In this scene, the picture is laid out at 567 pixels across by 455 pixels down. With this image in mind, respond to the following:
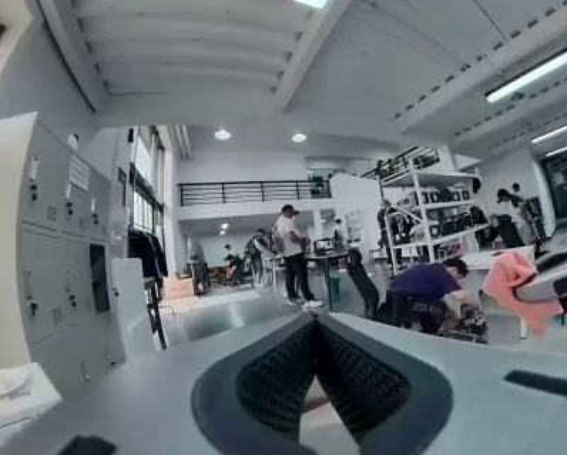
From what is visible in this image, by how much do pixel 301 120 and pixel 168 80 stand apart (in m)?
1.461

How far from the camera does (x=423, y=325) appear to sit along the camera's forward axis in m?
1.554

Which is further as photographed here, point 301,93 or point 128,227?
point 128,227

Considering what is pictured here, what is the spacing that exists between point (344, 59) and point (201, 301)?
4.755 metres

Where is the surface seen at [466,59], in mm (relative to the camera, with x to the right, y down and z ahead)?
(1935, -1801, 1404)

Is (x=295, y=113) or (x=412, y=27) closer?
(x=412, y=27)

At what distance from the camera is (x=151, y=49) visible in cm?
127.9

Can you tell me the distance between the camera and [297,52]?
4.846 ft

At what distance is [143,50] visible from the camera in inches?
50.01

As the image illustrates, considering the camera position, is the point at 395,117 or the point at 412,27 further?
the point at 395,117

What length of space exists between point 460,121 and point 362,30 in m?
2.940

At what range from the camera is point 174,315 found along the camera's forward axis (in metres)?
3.412

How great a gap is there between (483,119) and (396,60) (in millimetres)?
2709

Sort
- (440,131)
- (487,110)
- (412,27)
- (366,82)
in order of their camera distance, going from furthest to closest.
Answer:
(440,131) → (487,110) → (366,82) → (412,27)

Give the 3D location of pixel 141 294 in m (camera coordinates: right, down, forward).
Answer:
(-1.241, 0.595, 1.707)

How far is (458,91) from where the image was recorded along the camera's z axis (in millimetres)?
1764

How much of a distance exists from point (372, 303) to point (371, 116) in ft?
8.167

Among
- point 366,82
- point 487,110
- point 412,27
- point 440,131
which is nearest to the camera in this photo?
point 412,27

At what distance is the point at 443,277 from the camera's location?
1565 mm

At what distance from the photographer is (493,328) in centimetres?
146.1

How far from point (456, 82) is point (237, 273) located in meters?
6.022

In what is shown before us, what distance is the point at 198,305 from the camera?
4.022m

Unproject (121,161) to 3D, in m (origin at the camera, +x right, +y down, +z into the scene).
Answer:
(-2.125, -0.806, 2.413)
